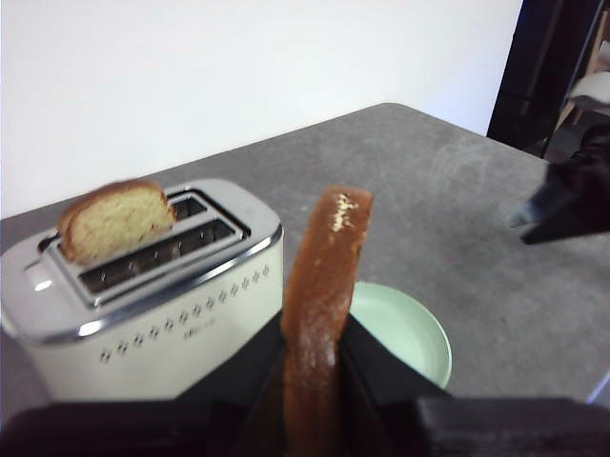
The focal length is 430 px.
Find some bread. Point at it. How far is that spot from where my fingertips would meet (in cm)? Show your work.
Where the fingertips would meet: at (311, 316), depth: about 13.3 cm
Bread: at (124, 214), depth: about 41.9 cm
Forward = object depth - fingertip depth = 41.9 - 13.3 = 28.6 cm
Right of the fingertips: about -18.1 cm
Down from the fingertips: about -4.1 cm
Total distance = sqrt(forward^2 + right^2 + down^2) = sqrt(28.6^2 + (-18.1)^2 + (-4.1)^2) = 34.1 cm
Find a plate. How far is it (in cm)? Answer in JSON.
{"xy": [395, 318], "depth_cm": 57.5}
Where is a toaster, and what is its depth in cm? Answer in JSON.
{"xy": [134, 326], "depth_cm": 35.5}
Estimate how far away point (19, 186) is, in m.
0.753
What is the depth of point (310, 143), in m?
1.021
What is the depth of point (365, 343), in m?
0.102
